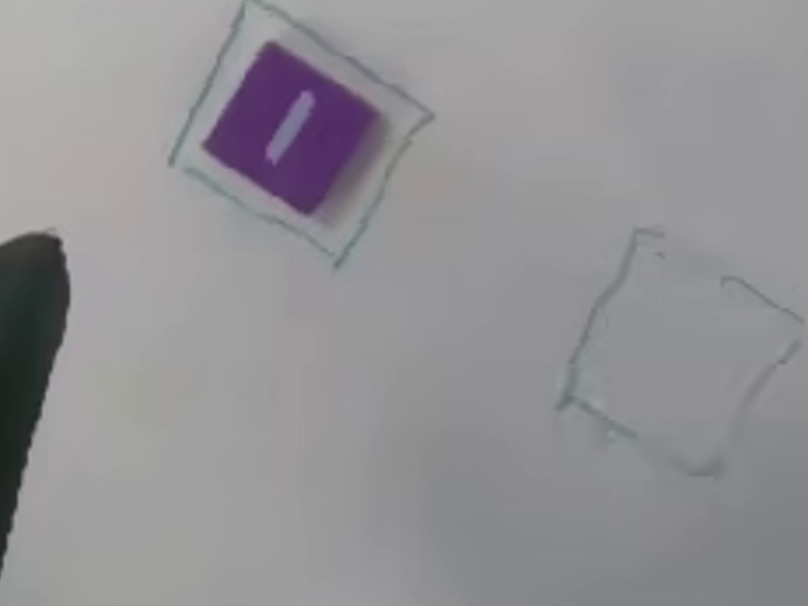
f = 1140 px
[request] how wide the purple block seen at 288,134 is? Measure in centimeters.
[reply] Just about 2.9 centimeters.
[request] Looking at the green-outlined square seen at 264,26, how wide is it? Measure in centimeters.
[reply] The green-outlined square seen at 264,26: about 5.0 centimeters.
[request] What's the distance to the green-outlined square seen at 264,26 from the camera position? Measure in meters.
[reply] Close to 0.270 meters.
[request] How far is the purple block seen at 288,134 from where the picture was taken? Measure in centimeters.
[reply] The camera is 26.2 centimeters from the purple block seen at 288,134.
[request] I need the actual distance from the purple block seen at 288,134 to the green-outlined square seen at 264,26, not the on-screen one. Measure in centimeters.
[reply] It comes to 2.9 centimeters.
